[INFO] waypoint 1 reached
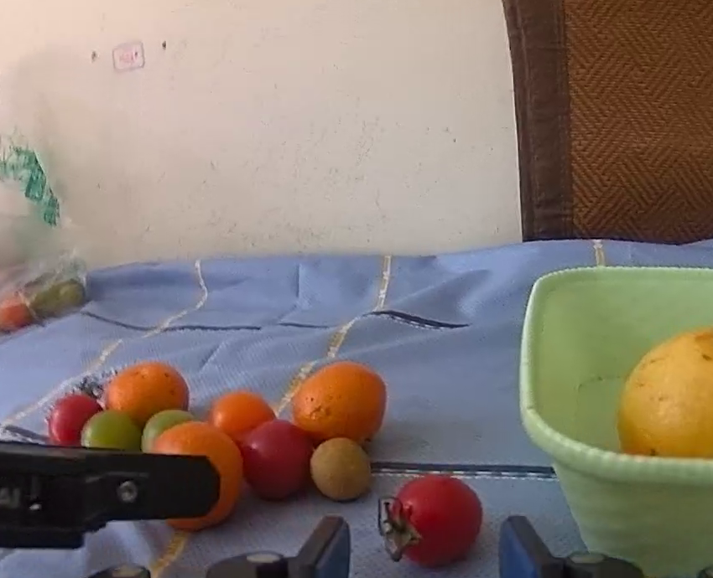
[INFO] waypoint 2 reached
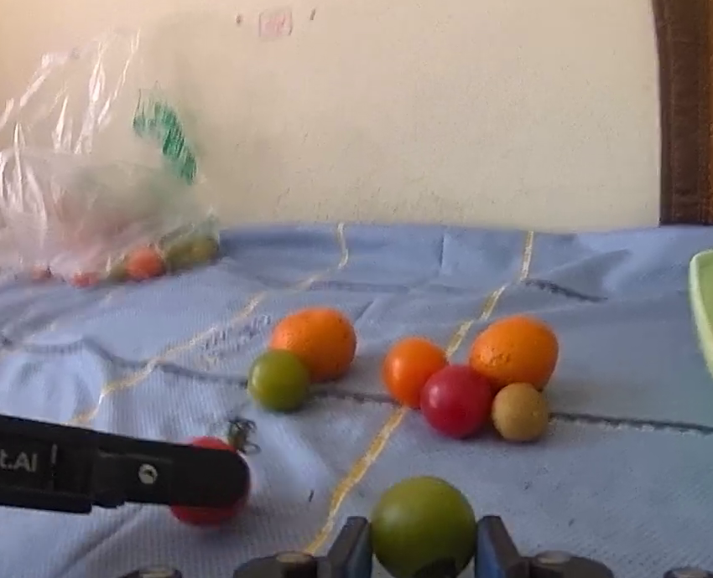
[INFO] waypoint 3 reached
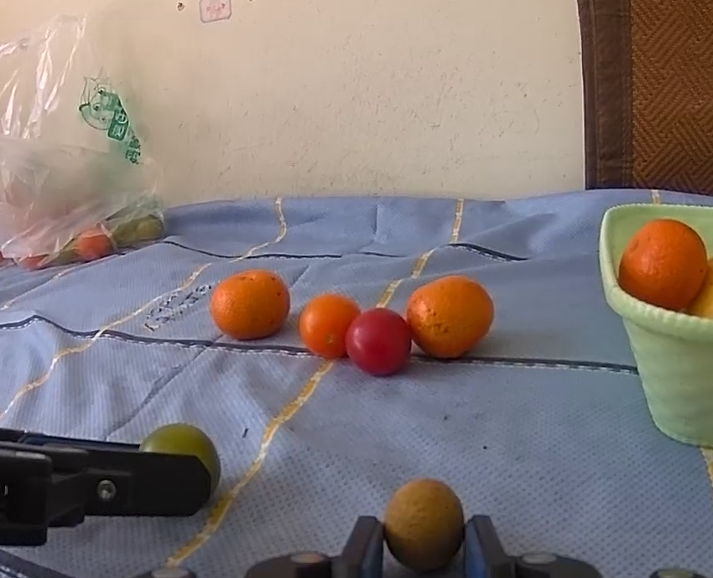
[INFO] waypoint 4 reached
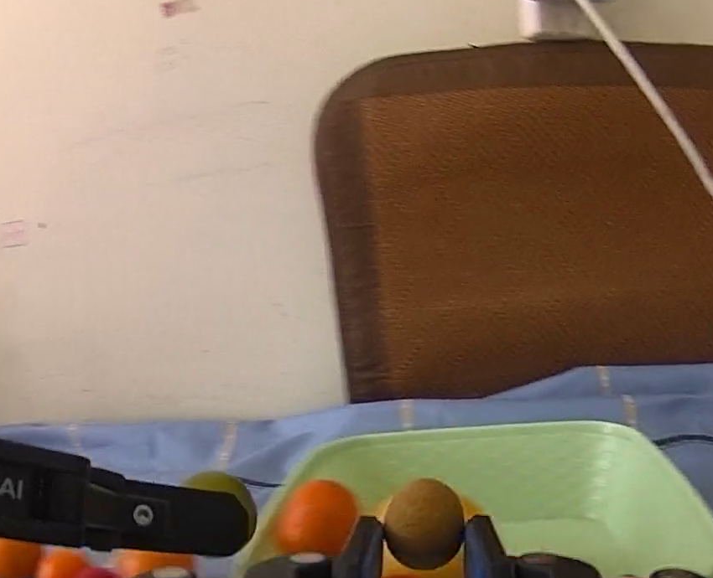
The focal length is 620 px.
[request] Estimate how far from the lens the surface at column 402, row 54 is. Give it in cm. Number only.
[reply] 44.7
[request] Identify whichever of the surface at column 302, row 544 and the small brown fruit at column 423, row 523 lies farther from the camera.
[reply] surface at column 302, row 544
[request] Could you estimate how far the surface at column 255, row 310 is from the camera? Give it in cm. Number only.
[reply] 50.9
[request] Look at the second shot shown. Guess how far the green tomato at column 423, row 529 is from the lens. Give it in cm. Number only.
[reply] 12.8
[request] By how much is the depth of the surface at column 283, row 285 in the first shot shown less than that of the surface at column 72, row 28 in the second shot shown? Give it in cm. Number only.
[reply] 15.2
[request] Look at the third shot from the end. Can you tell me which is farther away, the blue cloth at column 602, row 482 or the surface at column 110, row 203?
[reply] surface at column 110, row 203
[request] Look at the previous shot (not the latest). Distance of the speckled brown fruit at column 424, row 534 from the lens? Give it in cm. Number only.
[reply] 13.4
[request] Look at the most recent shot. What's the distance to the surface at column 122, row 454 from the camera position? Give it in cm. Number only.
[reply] 49.6
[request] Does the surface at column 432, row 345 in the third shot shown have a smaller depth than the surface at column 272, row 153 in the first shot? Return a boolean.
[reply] true
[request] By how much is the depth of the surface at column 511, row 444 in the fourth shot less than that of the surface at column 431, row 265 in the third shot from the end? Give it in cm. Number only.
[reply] 16.2
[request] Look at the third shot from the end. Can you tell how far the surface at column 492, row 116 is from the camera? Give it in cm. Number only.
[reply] 46.8
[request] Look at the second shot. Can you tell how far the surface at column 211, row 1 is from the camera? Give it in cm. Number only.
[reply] 53.9
